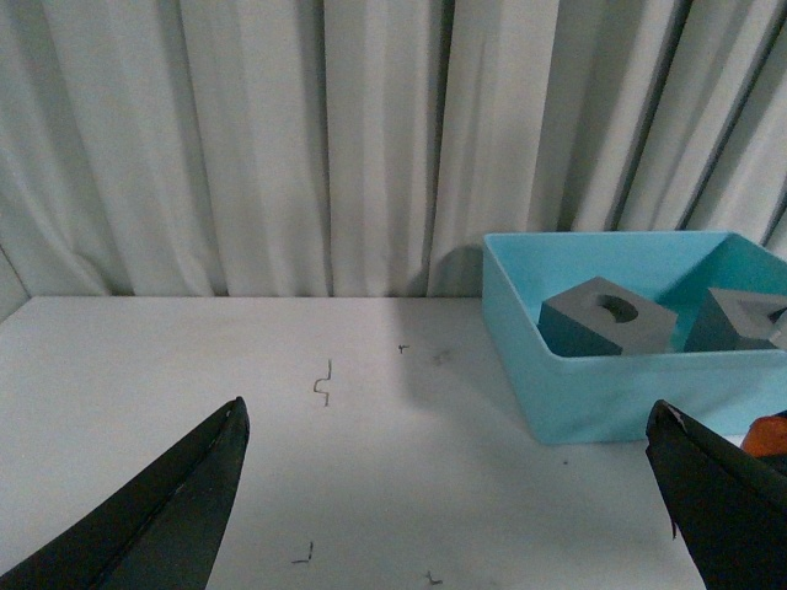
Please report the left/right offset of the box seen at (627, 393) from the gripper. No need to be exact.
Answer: I need to move sideways to line up with the box seen at (627, 393), and the move is 18 centimeters right.
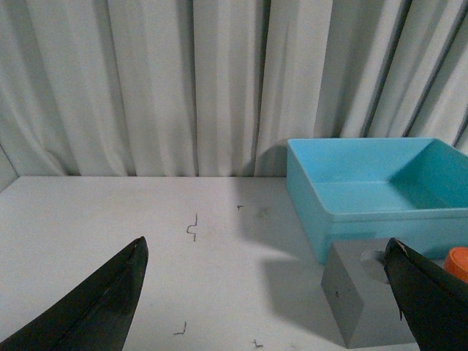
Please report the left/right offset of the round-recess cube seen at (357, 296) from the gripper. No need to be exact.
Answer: I need to move sideways to line up with the round-recess cube seen at (357, 296), and the move is 12 centimeters right.
